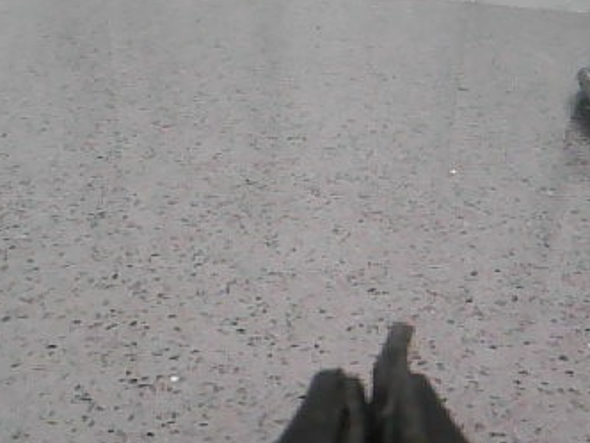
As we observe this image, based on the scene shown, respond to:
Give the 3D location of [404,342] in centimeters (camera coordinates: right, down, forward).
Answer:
(1.8, 2.0, 14.3)

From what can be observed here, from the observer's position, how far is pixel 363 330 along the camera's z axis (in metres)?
0.273

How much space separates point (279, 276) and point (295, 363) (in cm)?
5.1

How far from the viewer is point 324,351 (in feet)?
0.857

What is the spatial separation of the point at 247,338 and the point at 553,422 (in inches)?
3.67

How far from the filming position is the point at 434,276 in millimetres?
305

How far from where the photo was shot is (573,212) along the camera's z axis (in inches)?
14.20

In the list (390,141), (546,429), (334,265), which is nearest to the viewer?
(546,429)

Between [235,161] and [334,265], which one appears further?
[235,161]

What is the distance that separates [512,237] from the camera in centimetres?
33.7

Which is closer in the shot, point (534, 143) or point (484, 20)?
point (534, 143)

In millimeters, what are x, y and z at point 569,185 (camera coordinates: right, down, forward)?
(124, -16, 386)

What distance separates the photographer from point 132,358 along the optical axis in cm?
25.5

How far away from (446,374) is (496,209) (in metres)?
0.125

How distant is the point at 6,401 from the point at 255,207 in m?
0.139

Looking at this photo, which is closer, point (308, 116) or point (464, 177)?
point (464, 177)

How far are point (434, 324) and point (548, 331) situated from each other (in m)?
0.037

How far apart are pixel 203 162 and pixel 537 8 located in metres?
0.457

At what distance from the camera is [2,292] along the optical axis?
11.21 inches

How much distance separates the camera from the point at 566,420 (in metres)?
0.235

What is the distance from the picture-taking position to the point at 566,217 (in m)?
0.357

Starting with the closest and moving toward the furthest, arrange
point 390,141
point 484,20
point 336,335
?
1. point 336,335
2. point 390,141
3. point 484,20

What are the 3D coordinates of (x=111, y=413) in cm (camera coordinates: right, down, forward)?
(-4.7, 5.0, 23.3)
